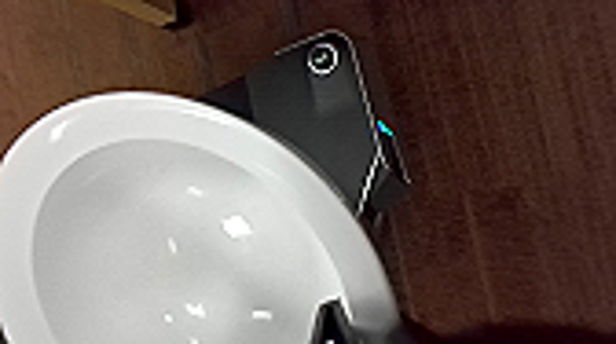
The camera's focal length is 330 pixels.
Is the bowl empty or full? The bowl is empty.
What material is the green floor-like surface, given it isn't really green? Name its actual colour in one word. Brown
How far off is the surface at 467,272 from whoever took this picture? 0.772 meters
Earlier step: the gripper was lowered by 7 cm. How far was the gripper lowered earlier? The gripper was lowered by 7 cm.
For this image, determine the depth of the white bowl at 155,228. 0.174 meters
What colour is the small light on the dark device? Cyan or teal
